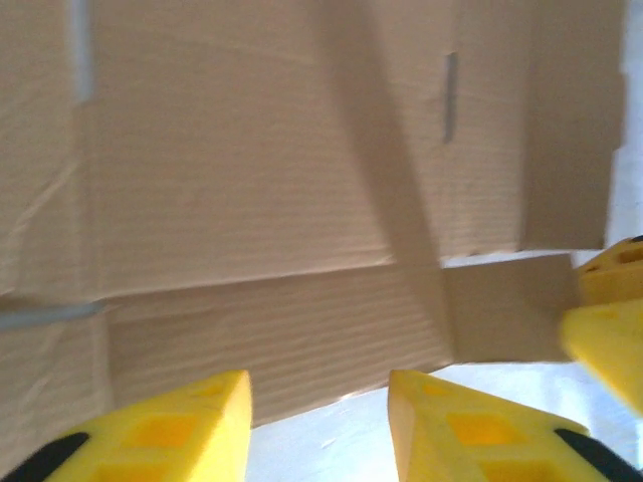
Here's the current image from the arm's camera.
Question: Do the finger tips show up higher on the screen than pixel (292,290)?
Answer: No.

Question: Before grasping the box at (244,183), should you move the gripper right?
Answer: no

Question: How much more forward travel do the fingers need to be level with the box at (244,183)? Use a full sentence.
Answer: Projected onto the approach axis, the distance from the fingertips to the box at (244,183) comes to 0.060 meters.

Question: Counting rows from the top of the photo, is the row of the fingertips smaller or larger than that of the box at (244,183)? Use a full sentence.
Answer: The row number is larger for the fingertips.

